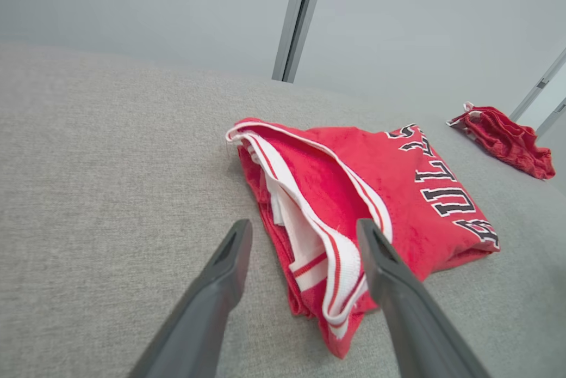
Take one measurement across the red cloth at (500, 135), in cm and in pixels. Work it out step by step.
Real size ≈ 19.0 cm
Endpoints: (461, 114), (551, 163)
Size in pixels = √((551 − 461)² + (163 − 114)²) = 102 px
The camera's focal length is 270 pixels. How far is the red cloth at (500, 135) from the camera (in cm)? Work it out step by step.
Distance from the camera = focal length × real size ÷ size in pixels = 270 × 19.0 ÷ 102 = 50.3 cm
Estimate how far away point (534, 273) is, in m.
0.268
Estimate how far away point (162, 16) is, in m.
0.518
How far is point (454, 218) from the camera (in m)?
0.215
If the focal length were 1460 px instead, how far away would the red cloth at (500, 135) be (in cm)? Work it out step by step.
Distance from the camera = focal length × real size ÷ size in pixels = 1460 × 19.0 ÷ 102 = 272.0 cm
